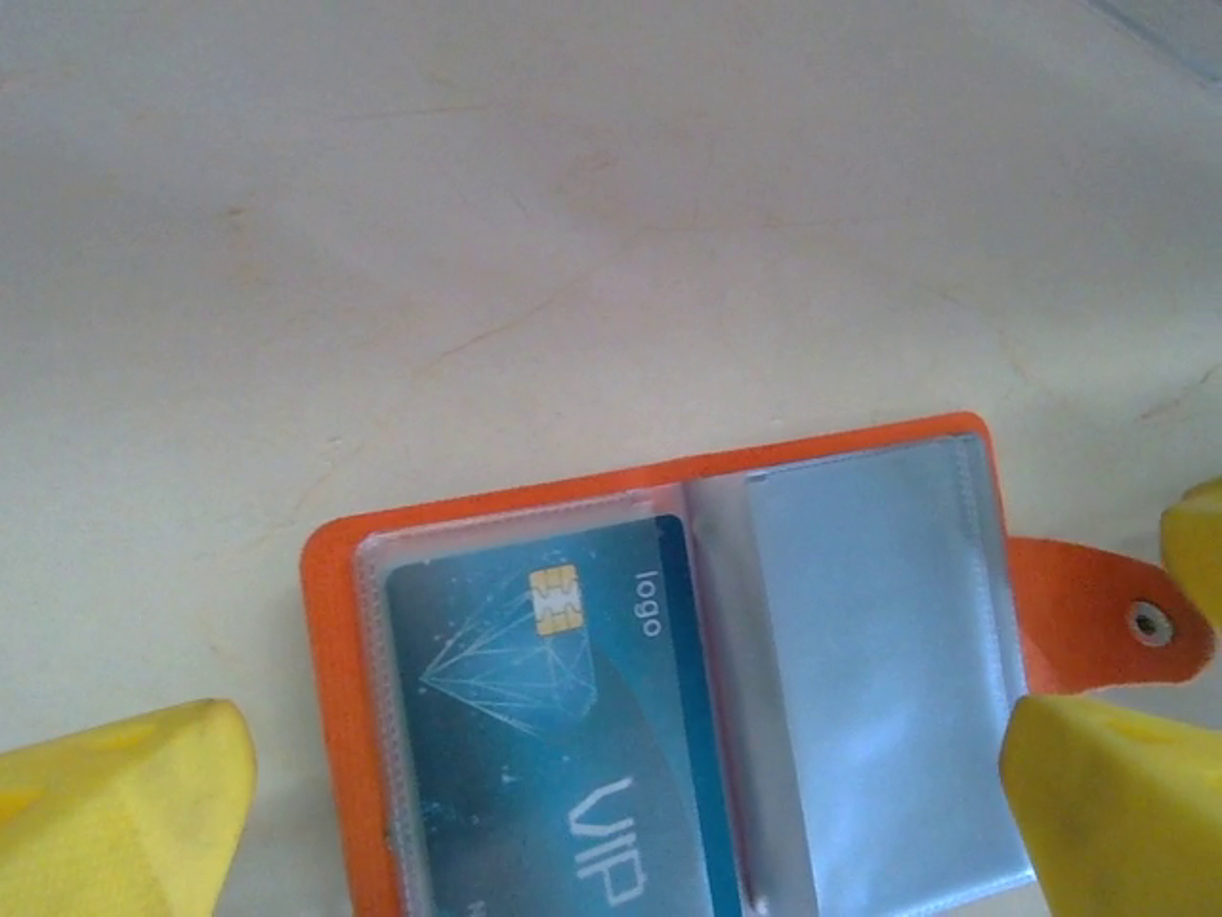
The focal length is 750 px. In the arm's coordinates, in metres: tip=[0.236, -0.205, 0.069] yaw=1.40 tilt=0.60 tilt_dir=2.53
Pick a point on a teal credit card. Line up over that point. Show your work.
Teal credit card: at (545, 725)
Spot straight below the gripper: (588, 702)
Gap right in the image ~ -0.007 m
Gap up in the image ~ -0.002 m
Image right, in the arm's axes = (cos(yaw), sin(yaw)) = (cos(1.40), sin(1.40)) = (0.170, 0.985)
Image up, in the arm's axes = (-sin(yaw), cos(yaw)) = (-0.985, 0.170)
Move = gap right * image right + gap up * image up = -0.007 * (0.170, 0.985) + (-0.002) * (-0.985, 0.170) = (0.001, -0.007) m
New position = tip + move = (0.236, -0.205) + (0.001, -0.007) = (0.237, -0.212) m
Distance to move = sqrt(0.001**2 + (-0.007)**2) = 0.007 m
Lined up to begin with (within 0.02 m)? 0.007 < 0.02, so yes
